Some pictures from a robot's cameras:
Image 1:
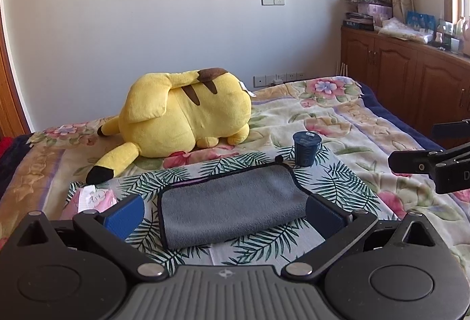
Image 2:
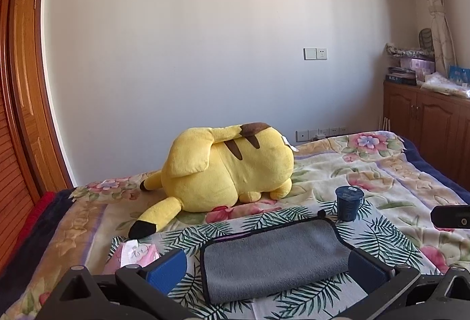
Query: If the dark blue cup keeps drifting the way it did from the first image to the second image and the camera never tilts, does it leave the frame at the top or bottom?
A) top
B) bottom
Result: B
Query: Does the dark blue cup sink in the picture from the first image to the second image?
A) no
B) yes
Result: B
